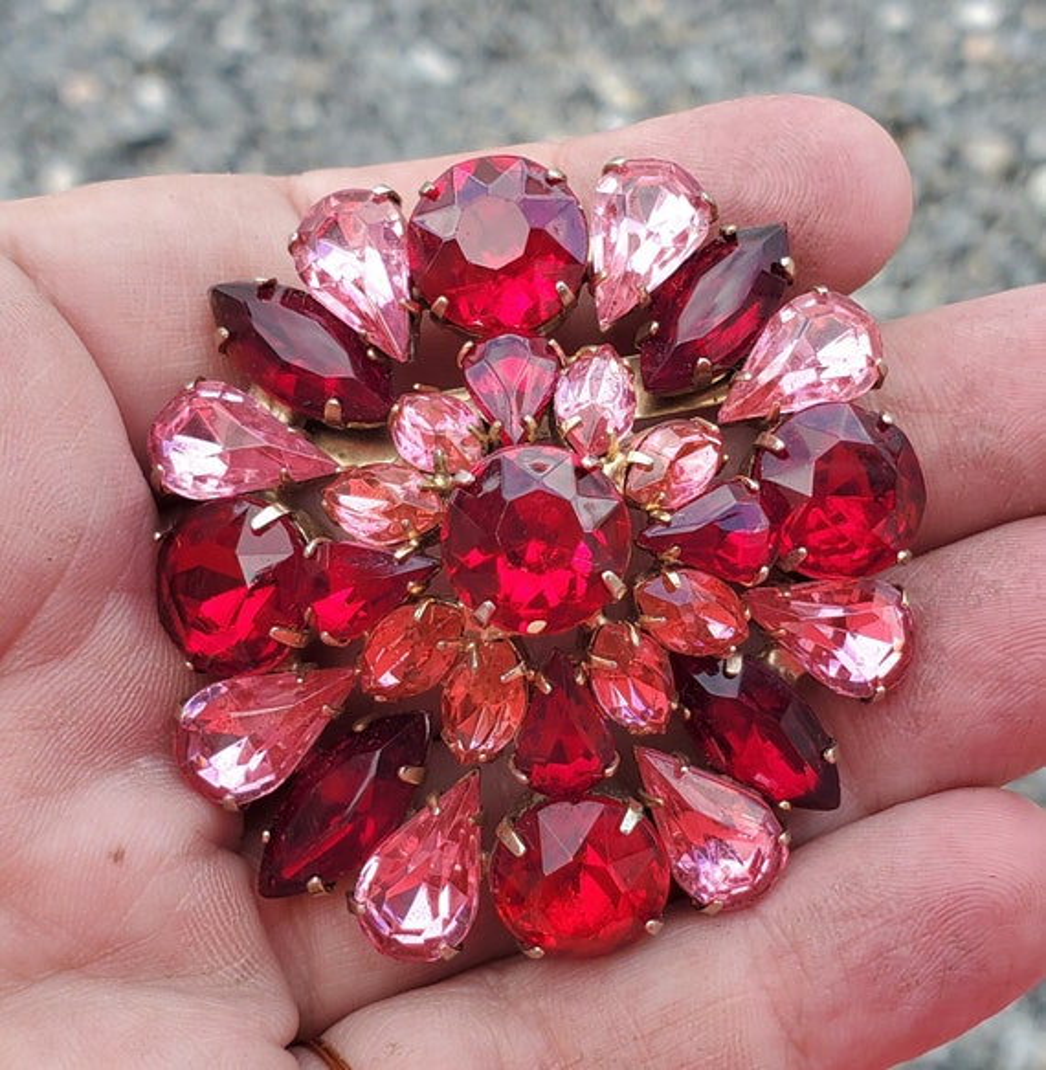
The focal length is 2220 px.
| the teardrop-shaped pink stone @ <424, 880> depth from viewpoint | 16.7 cm |
| the pink rhinestone @ <643, 232> camera distance | 17.2 cm |
| the red and pink crystal brooch distance from viewpoint | 15.6 cm |
| distance from camera to the faceted gemstone @ <534, 540> | 15.6 cm |
